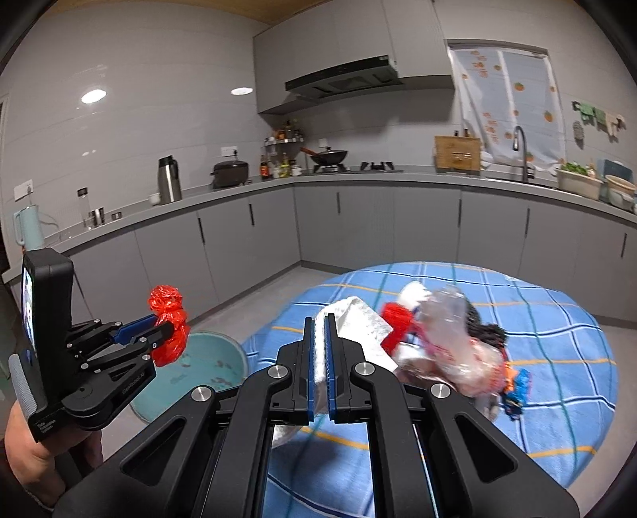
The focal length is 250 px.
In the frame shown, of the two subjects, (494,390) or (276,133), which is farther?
(276,133)

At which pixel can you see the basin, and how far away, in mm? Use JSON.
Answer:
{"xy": [215, 351], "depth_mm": 423}

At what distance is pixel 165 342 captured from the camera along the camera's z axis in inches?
7.98

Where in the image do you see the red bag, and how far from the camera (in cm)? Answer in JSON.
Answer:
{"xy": [174, 344], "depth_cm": 21.1}

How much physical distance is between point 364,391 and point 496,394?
255 millimetres

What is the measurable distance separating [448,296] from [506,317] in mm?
303

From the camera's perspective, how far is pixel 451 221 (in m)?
1.279

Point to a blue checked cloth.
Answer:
(557, 339)

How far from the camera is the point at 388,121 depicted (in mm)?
1760

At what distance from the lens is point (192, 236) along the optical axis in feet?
4.204

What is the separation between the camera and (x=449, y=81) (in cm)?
120.1

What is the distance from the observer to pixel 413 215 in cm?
141.6

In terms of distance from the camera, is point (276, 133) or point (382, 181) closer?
point (382, 181)

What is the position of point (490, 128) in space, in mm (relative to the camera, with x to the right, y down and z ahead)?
(1340, -1013, 1320)

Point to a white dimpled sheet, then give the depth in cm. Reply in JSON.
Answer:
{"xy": [358, 319], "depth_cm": 14.1}

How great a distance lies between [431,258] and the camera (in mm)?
1436

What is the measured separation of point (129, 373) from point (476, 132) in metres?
2.108

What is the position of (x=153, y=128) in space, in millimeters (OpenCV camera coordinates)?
(-1203, -983, 1342)

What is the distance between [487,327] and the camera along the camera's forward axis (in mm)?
215

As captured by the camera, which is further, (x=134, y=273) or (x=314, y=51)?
(x=314, y=51)

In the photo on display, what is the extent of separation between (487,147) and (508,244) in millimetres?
838
